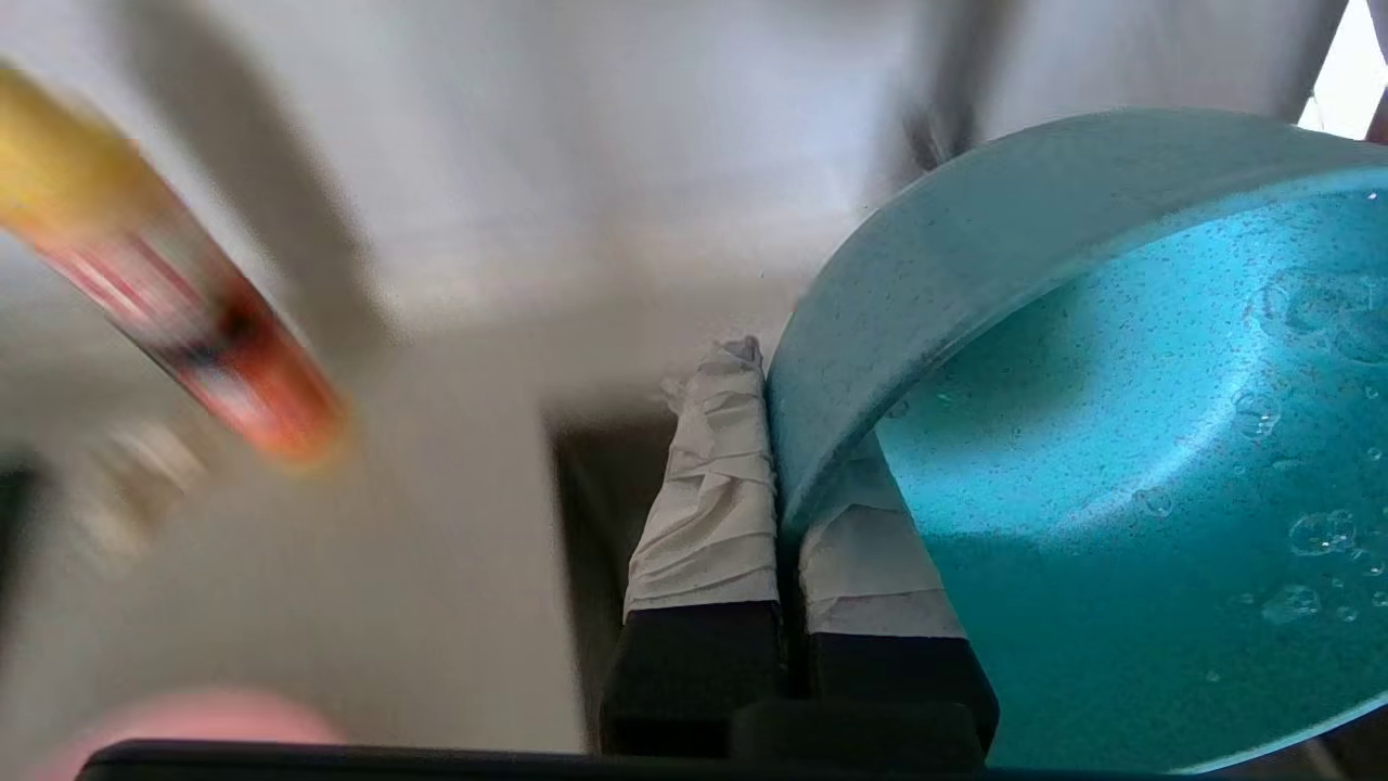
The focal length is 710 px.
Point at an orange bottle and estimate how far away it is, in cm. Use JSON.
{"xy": [89, 204], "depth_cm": 27.0}
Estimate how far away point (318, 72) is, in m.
0.36
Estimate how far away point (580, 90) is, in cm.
40.6
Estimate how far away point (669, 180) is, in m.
0.47
